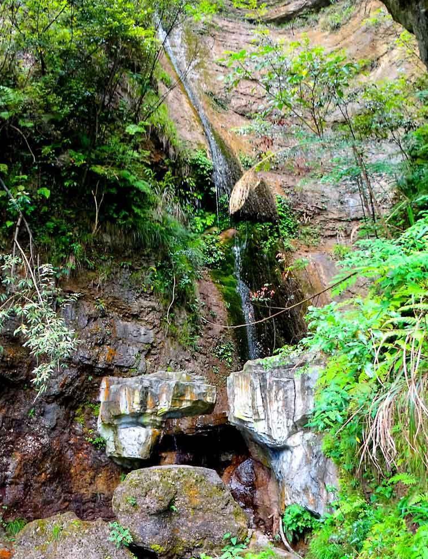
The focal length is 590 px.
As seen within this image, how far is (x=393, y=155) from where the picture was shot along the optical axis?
364 inches

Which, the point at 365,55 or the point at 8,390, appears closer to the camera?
the point at 8,390

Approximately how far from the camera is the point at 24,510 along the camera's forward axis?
8148 millimetres

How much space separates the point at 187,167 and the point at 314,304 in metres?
4.10

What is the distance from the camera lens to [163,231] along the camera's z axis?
1072cm

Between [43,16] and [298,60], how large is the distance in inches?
160

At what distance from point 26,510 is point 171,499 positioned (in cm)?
230

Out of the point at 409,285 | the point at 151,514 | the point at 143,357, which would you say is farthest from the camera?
the point at 143,357

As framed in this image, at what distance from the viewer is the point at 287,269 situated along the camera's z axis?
11.0m

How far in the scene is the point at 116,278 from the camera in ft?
33.0

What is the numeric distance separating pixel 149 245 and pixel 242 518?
5.06 meters

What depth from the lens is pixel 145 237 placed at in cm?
1054

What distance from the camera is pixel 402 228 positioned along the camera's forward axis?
7.82 metres

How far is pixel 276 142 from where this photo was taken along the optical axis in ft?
45.7

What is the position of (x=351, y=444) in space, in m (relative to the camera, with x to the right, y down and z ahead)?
(1.34, 1.65, 5.86)

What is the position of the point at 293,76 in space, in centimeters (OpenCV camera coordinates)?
(120, -316, 967)

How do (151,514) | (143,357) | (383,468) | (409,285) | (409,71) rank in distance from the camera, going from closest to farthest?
(409,285) < (383,468) < (151,514) < (143,357) < (409,71)

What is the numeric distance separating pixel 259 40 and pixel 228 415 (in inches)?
252

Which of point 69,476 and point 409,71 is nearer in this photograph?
point 69,476

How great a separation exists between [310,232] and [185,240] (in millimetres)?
2879

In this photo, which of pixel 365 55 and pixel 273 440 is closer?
pixel 273 440

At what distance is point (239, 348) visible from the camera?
1089 cm

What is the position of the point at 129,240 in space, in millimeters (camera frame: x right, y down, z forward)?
(-1542, -684, 10428)
